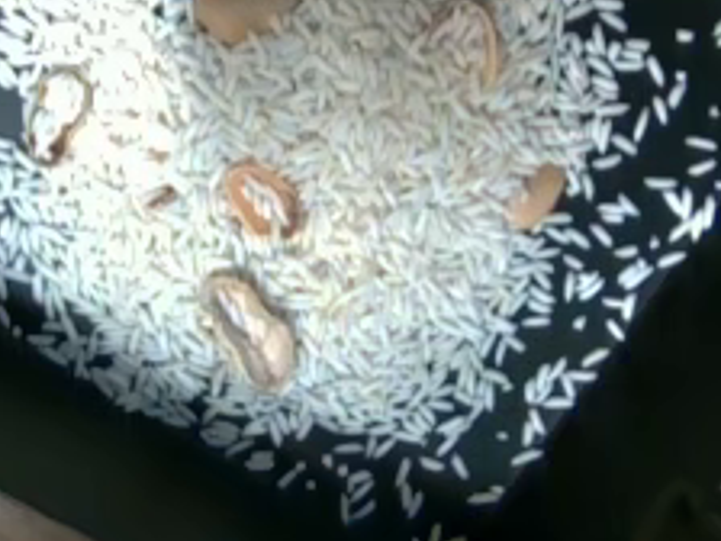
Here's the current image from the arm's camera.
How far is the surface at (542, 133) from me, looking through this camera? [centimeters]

Around 22.0 cm.

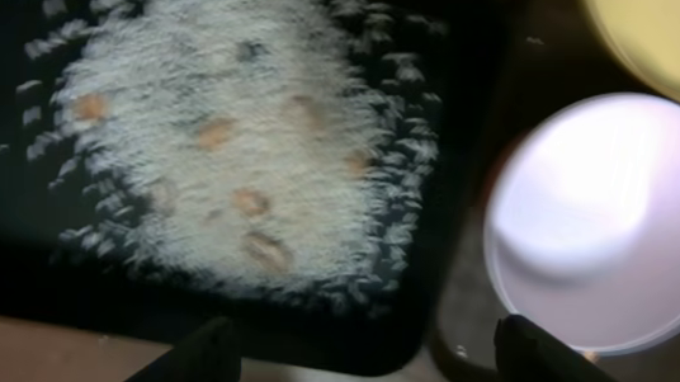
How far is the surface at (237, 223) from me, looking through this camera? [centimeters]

Around 21.7 cm.

